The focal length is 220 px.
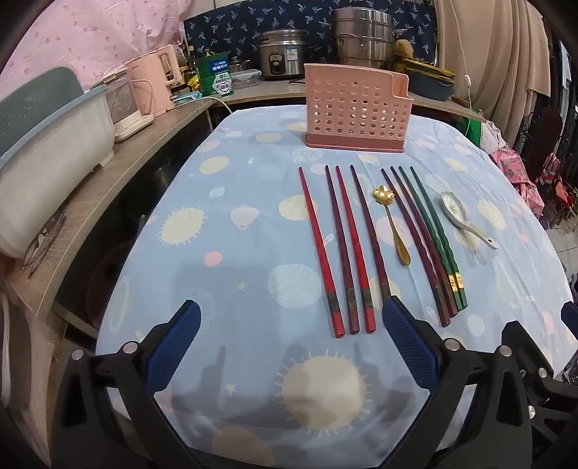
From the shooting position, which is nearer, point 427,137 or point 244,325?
point 244,325

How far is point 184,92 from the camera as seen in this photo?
0.744m

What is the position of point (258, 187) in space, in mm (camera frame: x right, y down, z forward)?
(-42, -63, 294)

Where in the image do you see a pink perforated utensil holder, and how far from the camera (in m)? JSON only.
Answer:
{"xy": [356, 112], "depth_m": 0.306}

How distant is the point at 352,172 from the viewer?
1.001ft

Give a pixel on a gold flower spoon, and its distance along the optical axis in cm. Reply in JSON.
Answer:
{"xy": [392, 224], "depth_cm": 23.7}

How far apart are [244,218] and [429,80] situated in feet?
2.912

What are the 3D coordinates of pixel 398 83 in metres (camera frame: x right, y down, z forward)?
(0.200, -0.277, 0.302)

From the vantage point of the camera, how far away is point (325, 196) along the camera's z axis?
27.3 cm

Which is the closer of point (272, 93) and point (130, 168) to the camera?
point (130, 168)

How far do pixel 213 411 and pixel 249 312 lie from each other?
9.2cm

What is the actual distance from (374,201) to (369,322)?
0.520 feet

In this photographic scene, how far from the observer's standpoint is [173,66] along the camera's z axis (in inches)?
19.74

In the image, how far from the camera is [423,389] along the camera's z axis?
4.63 inches

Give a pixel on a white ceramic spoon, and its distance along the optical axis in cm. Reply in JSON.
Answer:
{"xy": [461, 217], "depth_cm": 23.2}

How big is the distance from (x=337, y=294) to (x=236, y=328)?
91mm

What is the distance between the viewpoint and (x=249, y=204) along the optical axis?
271mm

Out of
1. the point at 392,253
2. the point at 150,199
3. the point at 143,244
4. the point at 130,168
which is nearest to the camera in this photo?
the point at 392,253

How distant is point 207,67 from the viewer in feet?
1.914

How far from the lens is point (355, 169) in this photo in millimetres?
311
